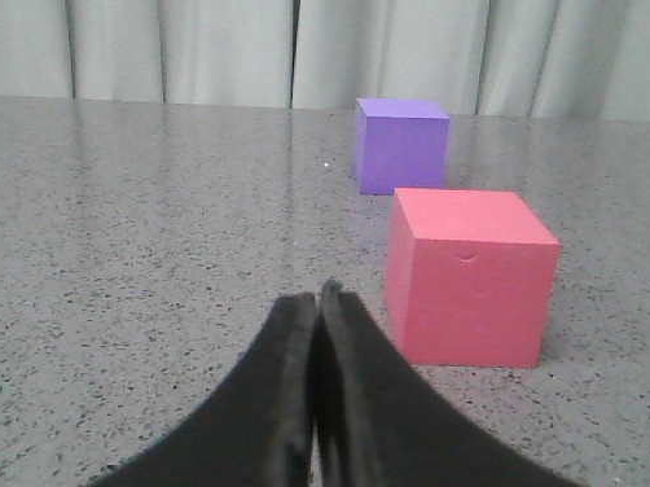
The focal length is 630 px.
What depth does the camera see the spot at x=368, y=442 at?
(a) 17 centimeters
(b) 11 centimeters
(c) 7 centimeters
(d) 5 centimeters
c
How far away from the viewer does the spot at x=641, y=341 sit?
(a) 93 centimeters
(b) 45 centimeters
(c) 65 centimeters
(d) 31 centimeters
d
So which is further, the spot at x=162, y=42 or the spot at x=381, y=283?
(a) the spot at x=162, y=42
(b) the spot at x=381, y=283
a
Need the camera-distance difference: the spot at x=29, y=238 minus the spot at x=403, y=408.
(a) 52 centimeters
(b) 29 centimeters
b
